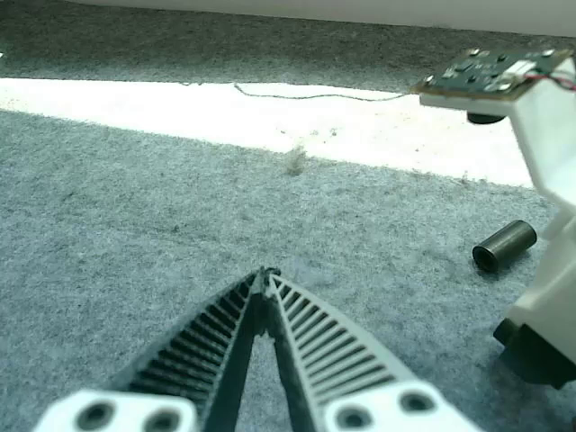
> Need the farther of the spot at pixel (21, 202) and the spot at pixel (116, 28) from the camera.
the spot at pixel (116, 28)
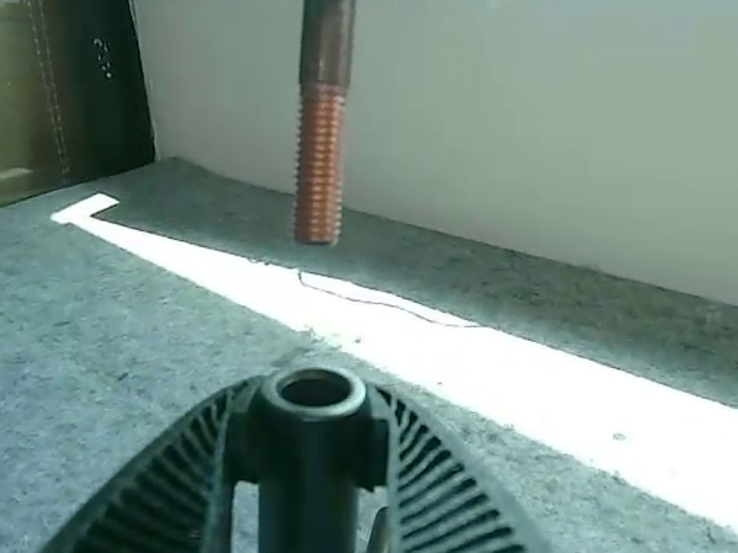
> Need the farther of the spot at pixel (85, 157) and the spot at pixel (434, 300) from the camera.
the spot at pixel (85, 157)
